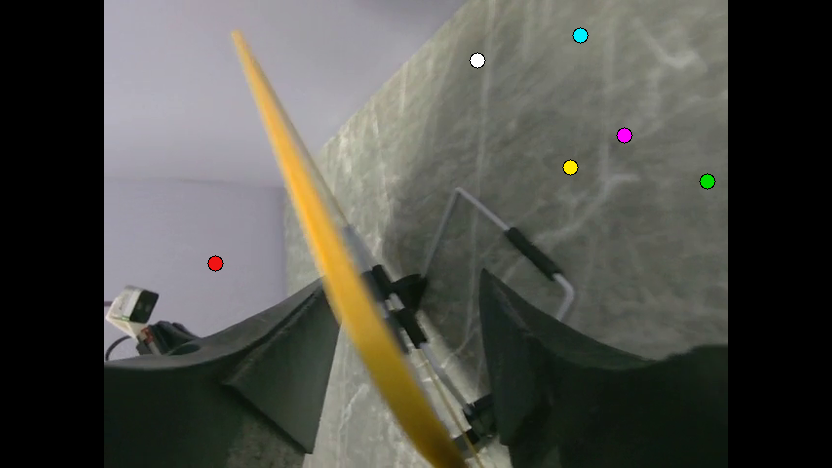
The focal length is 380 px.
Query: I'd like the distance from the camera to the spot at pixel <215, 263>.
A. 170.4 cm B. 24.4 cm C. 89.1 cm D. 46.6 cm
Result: C
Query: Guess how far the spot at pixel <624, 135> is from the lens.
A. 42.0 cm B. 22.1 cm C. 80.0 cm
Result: B
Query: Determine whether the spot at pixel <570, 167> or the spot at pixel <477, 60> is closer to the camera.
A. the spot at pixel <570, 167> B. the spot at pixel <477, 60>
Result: A
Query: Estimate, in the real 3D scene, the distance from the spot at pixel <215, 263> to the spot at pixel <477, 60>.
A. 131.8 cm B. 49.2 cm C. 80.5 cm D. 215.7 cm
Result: C
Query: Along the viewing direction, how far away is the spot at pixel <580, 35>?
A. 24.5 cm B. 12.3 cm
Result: A
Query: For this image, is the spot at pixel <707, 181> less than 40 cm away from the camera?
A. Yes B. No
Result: A
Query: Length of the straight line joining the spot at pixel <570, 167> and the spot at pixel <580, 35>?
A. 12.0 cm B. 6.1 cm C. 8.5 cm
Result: C
